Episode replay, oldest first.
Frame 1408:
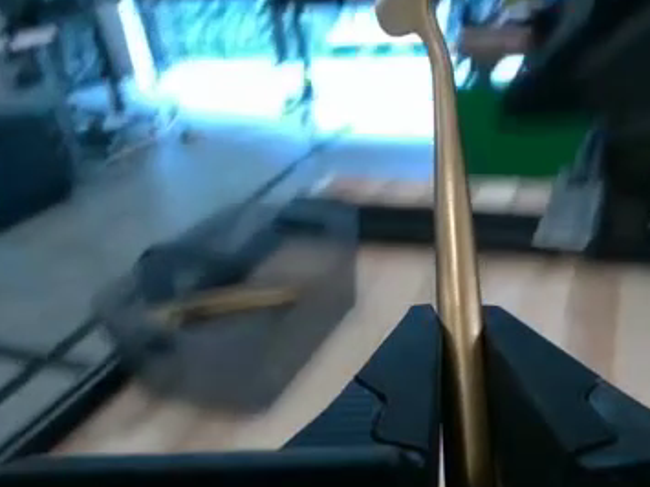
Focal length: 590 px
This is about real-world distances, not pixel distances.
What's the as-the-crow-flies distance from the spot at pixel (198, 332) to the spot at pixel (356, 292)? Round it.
16 centimetres

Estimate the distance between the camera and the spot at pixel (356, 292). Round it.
53 centimetres

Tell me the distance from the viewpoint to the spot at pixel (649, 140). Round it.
47 centimetres

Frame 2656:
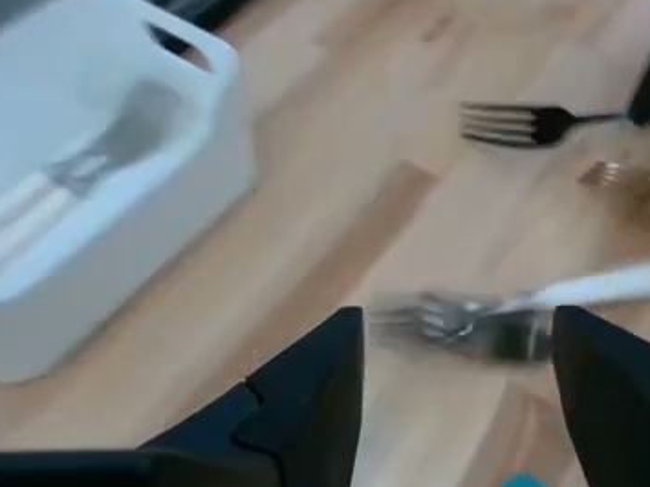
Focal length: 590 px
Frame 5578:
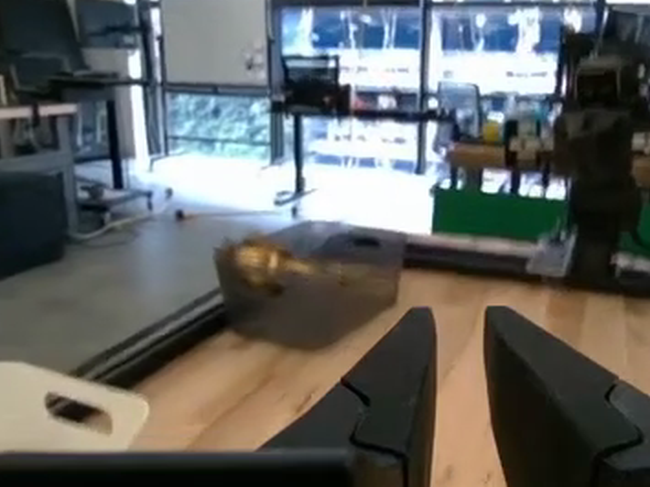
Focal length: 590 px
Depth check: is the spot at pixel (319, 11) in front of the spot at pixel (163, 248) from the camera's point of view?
no

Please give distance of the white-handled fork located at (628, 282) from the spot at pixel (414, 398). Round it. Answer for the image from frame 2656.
12 centimetres

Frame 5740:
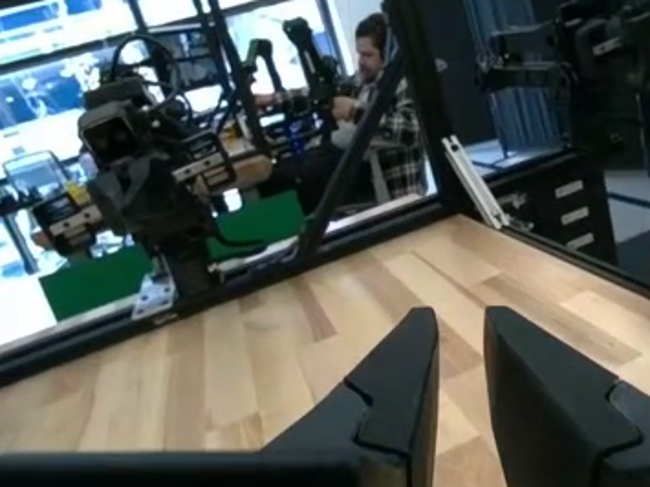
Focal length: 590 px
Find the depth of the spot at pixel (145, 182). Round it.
59 centimetres

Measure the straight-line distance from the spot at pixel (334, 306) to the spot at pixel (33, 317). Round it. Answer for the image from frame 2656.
14 centimetres

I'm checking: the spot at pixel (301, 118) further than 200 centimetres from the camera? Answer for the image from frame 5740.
yes

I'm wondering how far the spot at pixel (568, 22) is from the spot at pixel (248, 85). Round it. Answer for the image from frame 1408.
440 centimetres

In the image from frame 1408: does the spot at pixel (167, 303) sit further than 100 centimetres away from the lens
no

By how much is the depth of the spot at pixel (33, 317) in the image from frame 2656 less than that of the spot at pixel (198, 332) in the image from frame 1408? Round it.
13 centimetres

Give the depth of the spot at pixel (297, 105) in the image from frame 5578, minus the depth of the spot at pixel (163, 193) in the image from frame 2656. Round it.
404 centimetres

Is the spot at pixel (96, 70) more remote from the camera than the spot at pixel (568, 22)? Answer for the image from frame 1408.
yes

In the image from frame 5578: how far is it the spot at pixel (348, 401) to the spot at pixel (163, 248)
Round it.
373 centimetres

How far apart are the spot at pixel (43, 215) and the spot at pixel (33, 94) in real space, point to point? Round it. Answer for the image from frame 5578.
82 centimetres

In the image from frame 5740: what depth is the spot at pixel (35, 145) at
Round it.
387 centimetres

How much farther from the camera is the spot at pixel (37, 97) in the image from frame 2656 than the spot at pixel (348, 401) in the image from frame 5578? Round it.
30 centimetres

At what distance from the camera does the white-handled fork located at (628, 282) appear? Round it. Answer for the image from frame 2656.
28 centimetres

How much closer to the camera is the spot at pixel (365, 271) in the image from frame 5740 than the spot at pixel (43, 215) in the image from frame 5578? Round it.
267 centimetres

